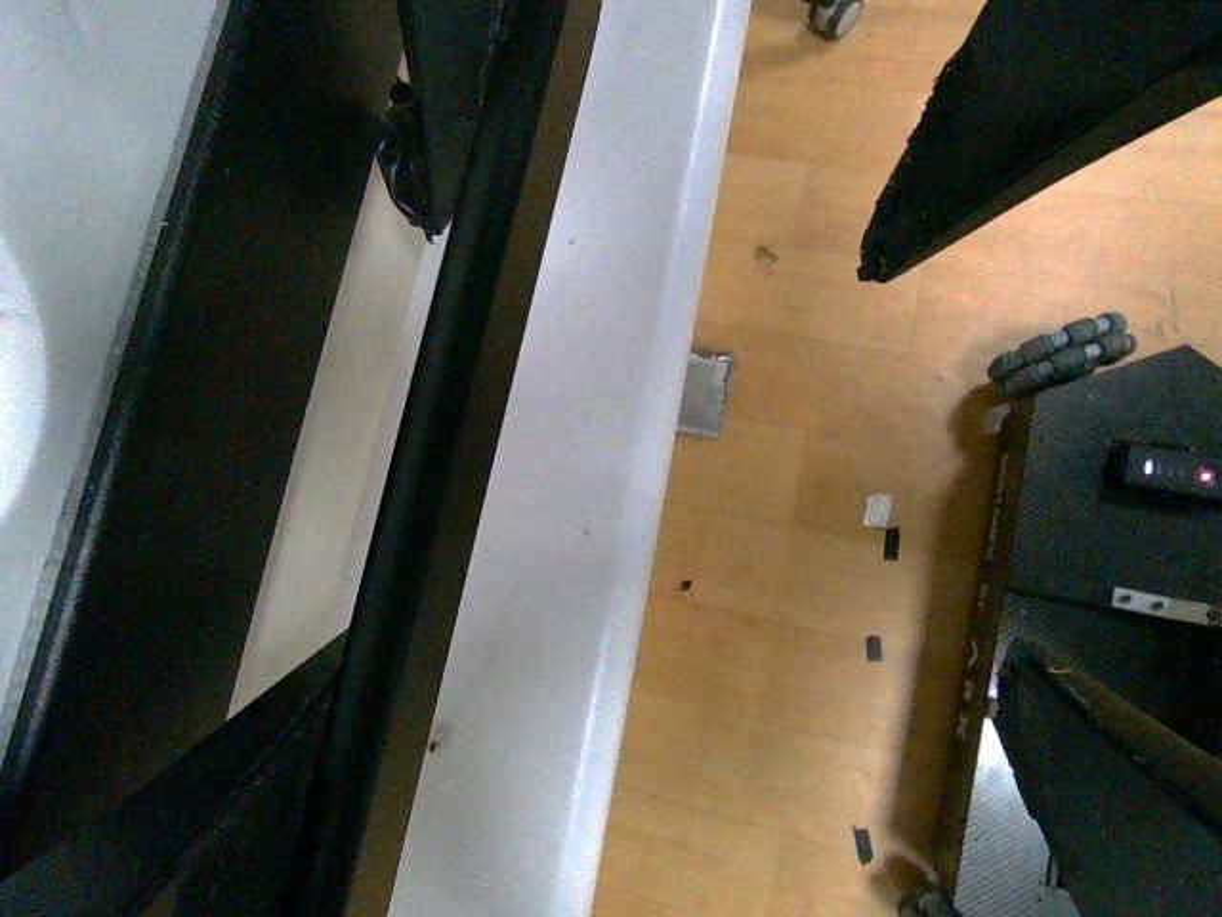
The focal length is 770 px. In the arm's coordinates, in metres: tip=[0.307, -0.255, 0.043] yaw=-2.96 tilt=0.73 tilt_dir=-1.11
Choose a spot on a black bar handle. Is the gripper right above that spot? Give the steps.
Black bar handle: at (430, 575)
Where the gripper would land: (776, 610)
Gap right in the picture ≈ -0.022 m
Gap up in the picture ≈ 0.006 m
Picture right, in the arm's axes = (cos(yaw), sin(yaw)) = (cos(-2.96), sin(-2.96)) = (-0.984, -0.181)
Picture up, in the arm's axes = (-sin(yaw), cos(yaw)) = (0.181, -0.984)
Move = gap right × picture right + gap up × picture up = -0.022 × (-0.984, -0.181) + 0.006 × (0.181, -0.984) = (0.023, -0.002) m
Target = tip + move = (0.307, -0.255) + (0.023, -0.002) = (0.330, -0.257) m
Length of the move = √(0.023² + (-0.002)²) = 0.023 m
Lined up (within 0.02 m)? 0.023 ≥ 0.02, so no
